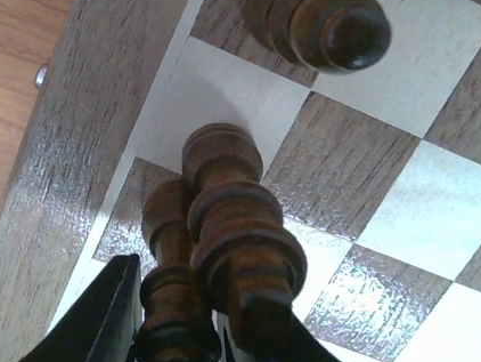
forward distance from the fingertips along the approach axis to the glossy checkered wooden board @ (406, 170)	1.9 centimeters
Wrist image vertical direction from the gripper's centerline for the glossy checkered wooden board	up
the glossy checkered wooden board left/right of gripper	right
